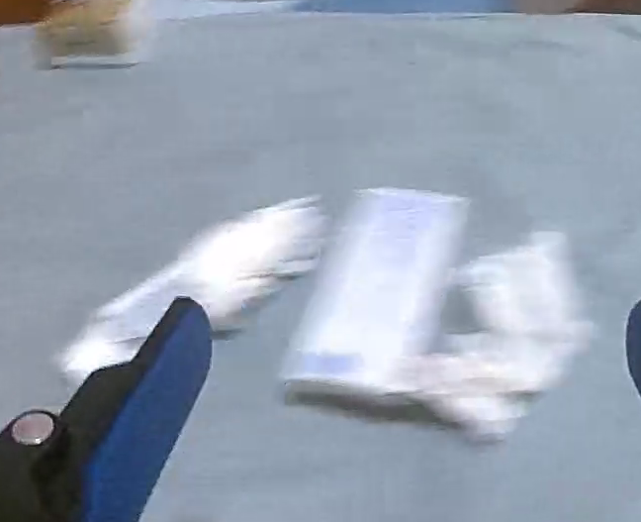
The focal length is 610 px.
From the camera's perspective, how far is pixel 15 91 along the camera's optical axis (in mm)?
585

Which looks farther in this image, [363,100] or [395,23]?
[395,23]

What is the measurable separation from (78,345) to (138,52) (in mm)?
376

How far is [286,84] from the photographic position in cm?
52.1

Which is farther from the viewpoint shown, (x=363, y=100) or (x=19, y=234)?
(x=363, y=100)

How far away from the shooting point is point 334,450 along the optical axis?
0.289 metres

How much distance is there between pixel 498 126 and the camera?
443mm

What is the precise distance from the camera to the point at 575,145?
41.6 cm

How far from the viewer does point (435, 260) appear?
0.317m

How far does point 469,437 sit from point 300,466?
0.082 meters

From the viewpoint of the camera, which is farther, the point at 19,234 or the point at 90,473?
the point at 19,234

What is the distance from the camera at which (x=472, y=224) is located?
14.90 inches

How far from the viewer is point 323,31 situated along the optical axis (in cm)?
56.8

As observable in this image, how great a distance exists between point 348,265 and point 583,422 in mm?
146

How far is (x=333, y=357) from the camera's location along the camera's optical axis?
0.293 meters

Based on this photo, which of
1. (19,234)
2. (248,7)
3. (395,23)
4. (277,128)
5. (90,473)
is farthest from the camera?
(248,7)

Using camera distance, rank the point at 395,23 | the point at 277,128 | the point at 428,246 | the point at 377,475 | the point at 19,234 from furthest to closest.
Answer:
the point at 395,23 → the point at 277,128 → the point at 19,234 → the point at 428,246 → the point at 377,475

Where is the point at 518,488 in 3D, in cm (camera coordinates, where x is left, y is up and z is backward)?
(-8.6, -10.8, -25.8)

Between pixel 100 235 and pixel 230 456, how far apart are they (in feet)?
0.650

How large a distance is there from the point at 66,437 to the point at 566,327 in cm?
28.9

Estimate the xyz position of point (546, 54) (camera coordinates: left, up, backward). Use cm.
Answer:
(-19.8, 18.0, -49.0)

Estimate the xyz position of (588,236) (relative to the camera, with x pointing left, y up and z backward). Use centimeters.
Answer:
(-16.6, 1.2, -35.6)

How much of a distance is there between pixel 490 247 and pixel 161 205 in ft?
0.754
